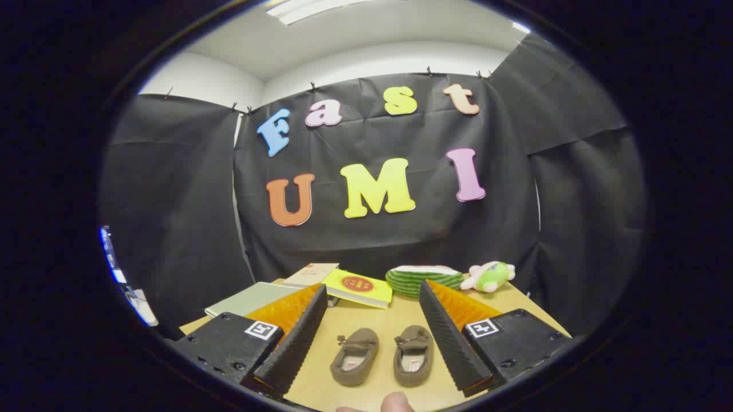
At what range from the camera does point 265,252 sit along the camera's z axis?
98.8 cm

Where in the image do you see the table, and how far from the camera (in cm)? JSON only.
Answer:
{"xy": [366, 320], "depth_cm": 50.5}

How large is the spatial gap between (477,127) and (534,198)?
553mm

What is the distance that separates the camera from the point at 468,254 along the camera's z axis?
33.05 inches

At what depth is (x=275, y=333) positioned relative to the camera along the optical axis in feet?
0.21

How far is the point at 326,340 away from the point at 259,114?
154.1 centimetres

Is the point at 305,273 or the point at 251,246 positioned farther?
the point at 251,246

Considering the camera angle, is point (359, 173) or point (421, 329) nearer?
point (421, 329)

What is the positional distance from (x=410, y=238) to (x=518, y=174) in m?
0.73

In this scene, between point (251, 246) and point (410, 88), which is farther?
point (251, 246)

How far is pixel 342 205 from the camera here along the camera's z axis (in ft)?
2.99

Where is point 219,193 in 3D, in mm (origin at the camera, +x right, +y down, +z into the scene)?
(-958, -144, 866)

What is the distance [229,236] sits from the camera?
35.66 inches

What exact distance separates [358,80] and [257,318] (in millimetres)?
1301

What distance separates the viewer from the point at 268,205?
985 mm

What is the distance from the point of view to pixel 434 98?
83.2 centimetres

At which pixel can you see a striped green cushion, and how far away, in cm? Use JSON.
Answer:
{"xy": [405, 281], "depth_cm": 64.1}

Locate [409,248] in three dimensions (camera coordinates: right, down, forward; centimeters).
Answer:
(16.9, 19.2, 86.8)

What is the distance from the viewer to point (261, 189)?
0.99m
